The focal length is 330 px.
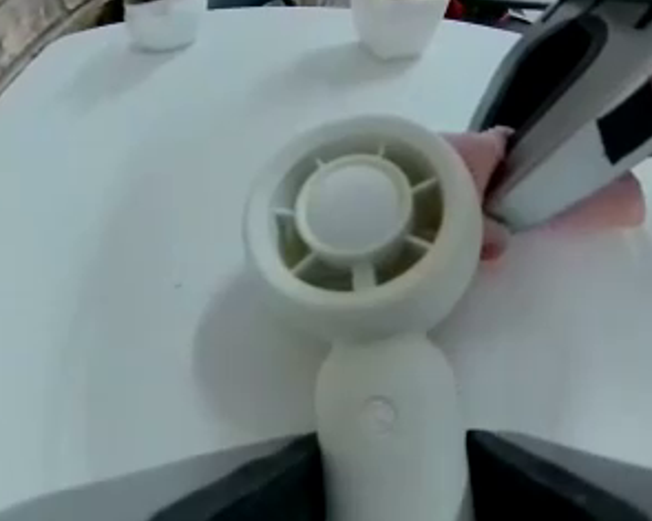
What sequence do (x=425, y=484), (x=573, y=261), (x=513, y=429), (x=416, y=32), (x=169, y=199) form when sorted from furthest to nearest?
(x=416, y=32) → (x=169, y=199) → (x=573, y=261) → (x=513, y=429) → (x=425, y=484)

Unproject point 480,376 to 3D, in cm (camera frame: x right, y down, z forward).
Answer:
(5.6, 4.4, 11.0)

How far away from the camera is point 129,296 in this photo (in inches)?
5.31

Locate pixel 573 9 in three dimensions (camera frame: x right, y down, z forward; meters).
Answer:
(0.097, -0.108, 0.095)

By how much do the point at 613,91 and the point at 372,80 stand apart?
154mm

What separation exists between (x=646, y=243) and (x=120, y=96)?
1.122 feet

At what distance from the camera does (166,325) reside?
128 millimetres

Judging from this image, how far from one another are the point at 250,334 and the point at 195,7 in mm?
235

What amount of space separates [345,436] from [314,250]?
0.156 feet

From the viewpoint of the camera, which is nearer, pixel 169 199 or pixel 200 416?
pixel 200 416

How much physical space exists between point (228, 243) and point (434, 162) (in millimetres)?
97

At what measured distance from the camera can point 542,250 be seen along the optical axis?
0.13 metres

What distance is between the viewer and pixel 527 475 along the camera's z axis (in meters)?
0.05

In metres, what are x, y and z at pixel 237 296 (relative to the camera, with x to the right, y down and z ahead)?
(-0.035, 0.014, 0.132)

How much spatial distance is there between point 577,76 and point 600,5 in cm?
4.1

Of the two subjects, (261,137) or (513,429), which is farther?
(261,137)

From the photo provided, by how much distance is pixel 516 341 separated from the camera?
0.12 meters

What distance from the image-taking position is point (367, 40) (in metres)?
0.21

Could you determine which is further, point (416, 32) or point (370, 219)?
point (416, 32)

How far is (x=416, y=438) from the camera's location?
2.85 inches

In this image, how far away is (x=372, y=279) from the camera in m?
0.08

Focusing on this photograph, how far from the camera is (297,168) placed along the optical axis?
90 mm

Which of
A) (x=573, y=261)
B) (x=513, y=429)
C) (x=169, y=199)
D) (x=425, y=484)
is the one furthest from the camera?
(x=169, y=199)
